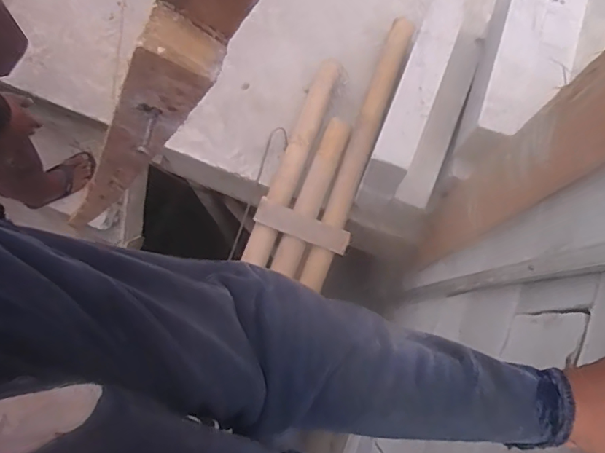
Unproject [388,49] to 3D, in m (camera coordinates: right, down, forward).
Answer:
(0.294, -0.609, 1.711)

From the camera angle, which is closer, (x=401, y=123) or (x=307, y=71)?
(x=401, y=123)

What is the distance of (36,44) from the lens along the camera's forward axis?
176.9 centimetres

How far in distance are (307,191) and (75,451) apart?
1422 mm

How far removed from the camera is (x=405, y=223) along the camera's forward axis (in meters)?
1.511

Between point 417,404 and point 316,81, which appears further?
point 316,81

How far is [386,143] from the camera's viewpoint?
1.291 meters

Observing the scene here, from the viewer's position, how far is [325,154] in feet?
5.340

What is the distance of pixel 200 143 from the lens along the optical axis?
1.700 m

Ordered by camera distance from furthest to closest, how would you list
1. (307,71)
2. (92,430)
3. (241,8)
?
(307,71), (92,430), (241,8)

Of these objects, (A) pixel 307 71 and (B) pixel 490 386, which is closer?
(B) pixel 490 386

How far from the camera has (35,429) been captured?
19.4 centimetres

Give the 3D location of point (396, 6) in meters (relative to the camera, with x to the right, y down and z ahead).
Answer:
(0.346, -0.808, 1.827)

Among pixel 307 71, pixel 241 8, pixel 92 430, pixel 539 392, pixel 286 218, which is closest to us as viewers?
pixel 241 8

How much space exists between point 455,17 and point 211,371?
1.295 m

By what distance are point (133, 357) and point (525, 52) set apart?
136.0 cm

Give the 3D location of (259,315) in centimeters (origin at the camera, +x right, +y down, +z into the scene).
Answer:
(-3.6, 7.3, 41.0)

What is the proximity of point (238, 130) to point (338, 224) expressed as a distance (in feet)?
1.580

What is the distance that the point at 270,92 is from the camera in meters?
1.739

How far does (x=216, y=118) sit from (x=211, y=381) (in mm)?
1485

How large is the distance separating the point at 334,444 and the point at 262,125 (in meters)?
1.253

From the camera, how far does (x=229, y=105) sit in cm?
173.8

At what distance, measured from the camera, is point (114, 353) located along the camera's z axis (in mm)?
251
